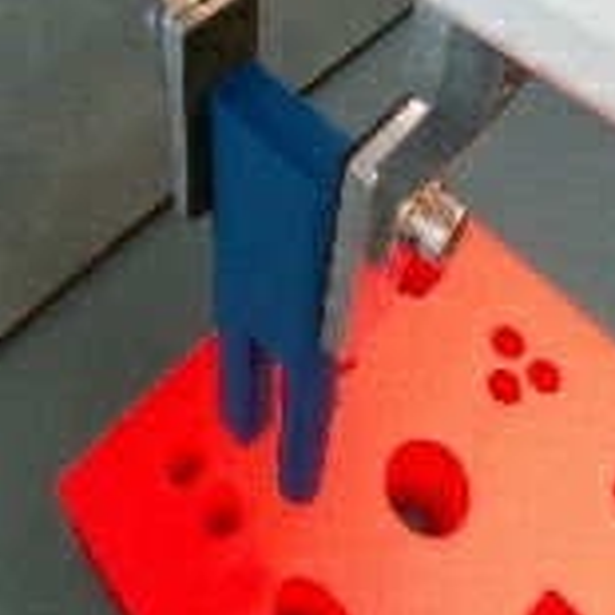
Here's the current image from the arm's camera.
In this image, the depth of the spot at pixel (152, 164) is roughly 393mm.
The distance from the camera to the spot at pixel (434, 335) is 307mm.
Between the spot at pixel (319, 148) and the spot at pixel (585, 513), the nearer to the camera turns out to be the spot at pixel (319, 148).
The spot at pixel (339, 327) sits 137mm from the camera.
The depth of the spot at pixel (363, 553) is 250mm.
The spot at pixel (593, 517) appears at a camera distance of 267mm.
